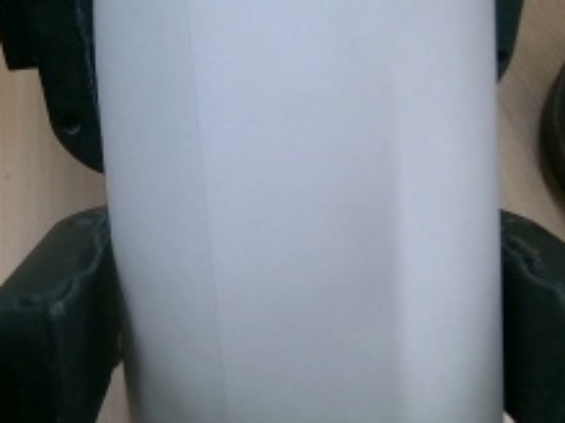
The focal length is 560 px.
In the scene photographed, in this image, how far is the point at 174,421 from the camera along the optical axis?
7.1 centimetres

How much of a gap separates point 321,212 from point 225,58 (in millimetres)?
20

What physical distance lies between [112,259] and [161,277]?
1.3cm

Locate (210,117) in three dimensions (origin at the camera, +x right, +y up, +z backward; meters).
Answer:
(-0.008, 0.011, -0.062)

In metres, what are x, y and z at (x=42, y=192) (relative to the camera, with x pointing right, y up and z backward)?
(-0.092, 0.007, -0.208)

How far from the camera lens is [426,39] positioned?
6.4 cm

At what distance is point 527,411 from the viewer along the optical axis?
0.252ft

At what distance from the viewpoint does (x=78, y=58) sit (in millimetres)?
82

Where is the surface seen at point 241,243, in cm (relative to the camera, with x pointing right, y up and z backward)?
(-0.5, -0.4, -6.4)

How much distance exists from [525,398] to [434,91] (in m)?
0.044

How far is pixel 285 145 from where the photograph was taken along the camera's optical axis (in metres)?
0.062

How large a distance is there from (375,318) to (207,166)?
0.026 meters

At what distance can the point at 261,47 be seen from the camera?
0.198ft

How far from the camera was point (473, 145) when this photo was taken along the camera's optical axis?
0.070 metres

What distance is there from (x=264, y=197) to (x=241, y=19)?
0.019 meters

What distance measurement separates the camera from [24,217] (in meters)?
0.204

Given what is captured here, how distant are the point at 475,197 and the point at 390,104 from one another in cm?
1.7

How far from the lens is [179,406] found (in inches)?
2.76
